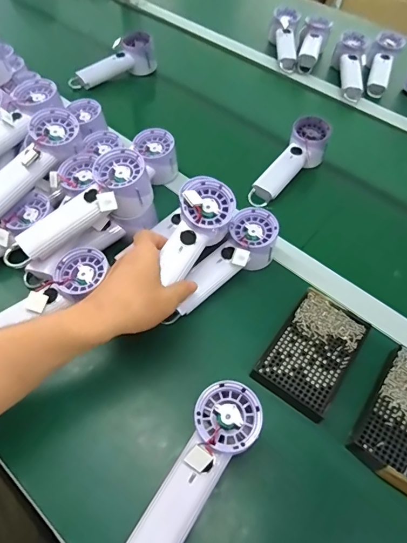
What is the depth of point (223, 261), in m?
0.465
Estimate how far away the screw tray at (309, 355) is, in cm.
45.2
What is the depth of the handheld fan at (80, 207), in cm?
46.9
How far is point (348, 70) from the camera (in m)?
0.792
